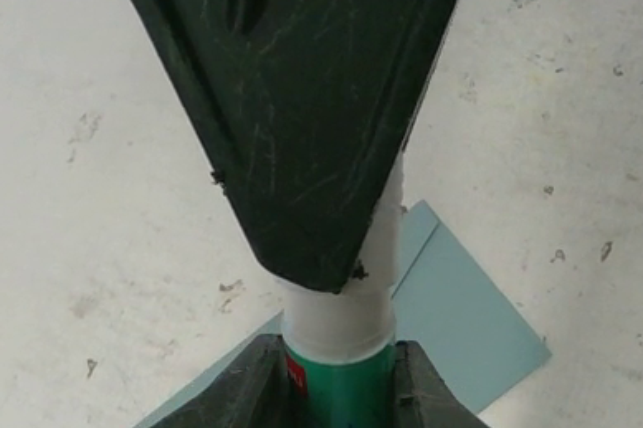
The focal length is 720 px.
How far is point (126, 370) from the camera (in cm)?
41.8
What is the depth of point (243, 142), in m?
0.093
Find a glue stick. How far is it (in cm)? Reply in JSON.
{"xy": [338, 324], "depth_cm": 11.3}
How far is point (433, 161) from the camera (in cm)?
40.4
